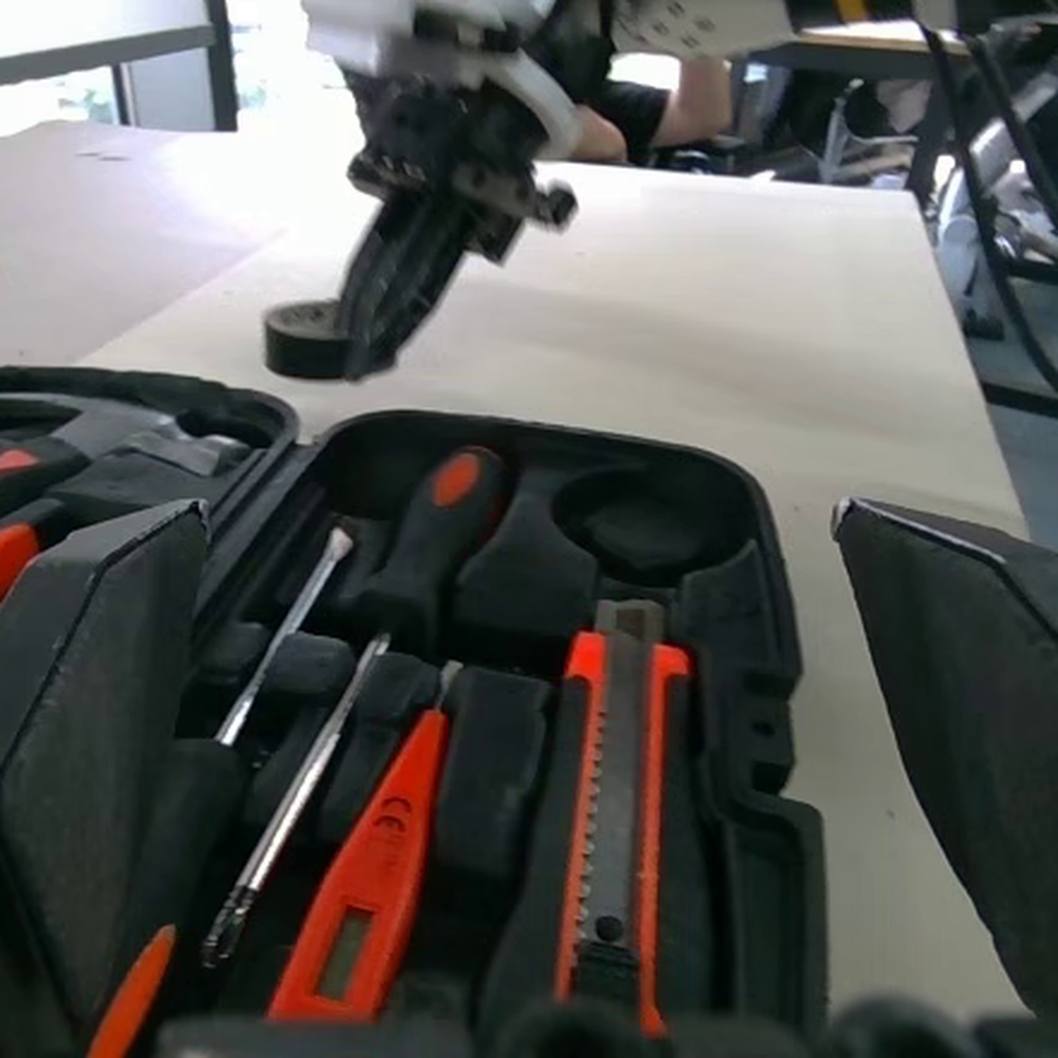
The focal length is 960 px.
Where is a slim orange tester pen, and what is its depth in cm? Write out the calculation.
Pixel: (363, 900)
Endpoints: (337, 856), (421, 892)
Size in the image = sqrt((421 - 337)^2 + (892 - 856)^2) = 91 px
True size: about 1.7 cm
Depth = focal length * true size / size in the image = 960 * 1.7 / 91 = 17.9 cm
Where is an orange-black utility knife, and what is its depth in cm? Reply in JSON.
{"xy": [605, 831], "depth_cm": 18.2}
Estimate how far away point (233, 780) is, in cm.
19.0
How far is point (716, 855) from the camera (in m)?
0.178
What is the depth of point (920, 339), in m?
0.454
